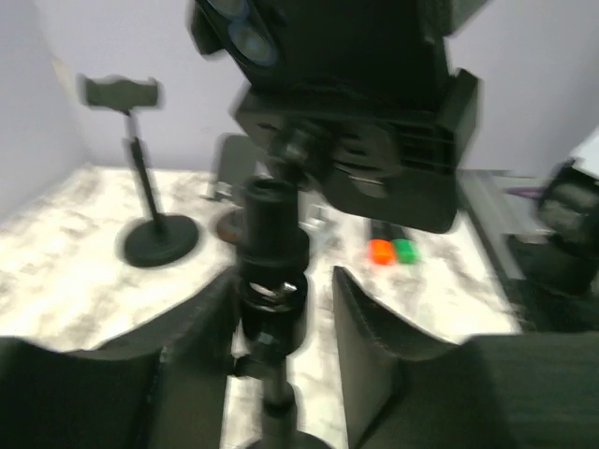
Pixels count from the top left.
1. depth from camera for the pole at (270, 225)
4.4 in.
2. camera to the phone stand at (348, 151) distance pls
5.2 in.
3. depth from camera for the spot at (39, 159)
25.1 in.
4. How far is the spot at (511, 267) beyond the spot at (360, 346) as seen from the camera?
15.7 in.
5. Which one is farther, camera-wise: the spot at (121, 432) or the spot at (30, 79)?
The spot at (30, 79).
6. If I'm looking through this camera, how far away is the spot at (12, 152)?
23.0 in.
